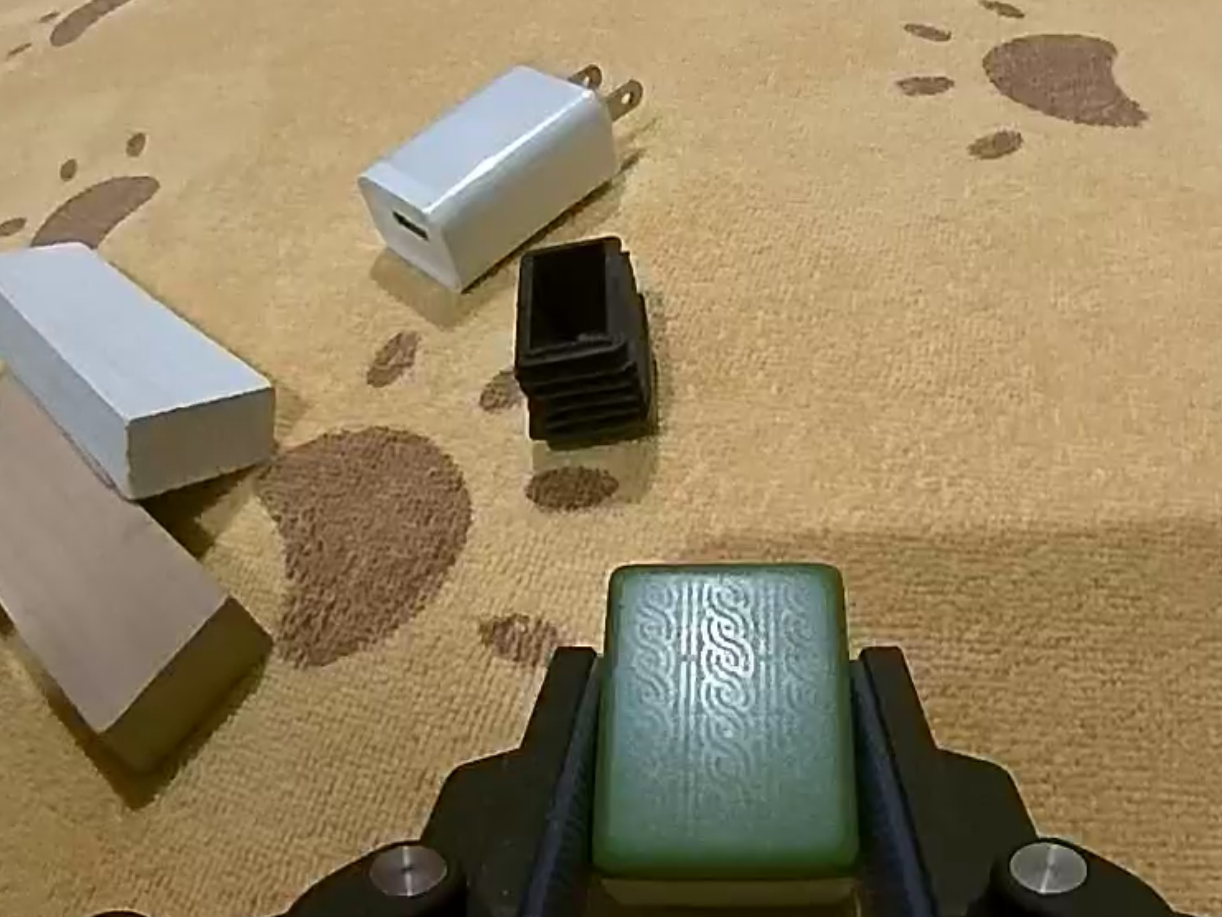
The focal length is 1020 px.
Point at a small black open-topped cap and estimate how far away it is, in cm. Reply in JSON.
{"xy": [579, 350], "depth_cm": 14.3}
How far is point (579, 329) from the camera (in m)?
0.149
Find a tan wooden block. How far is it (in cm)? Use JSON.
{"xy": [139, 640], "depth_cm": 12.5}
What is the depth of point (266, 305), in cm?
19.0
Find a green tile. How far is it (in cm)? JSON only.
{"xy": [726, 663], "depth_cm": 11.0}
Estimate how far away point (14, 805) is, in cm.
12.2
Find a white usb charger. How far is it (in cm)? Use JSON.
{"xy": [525, 149], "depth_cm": 18.2}
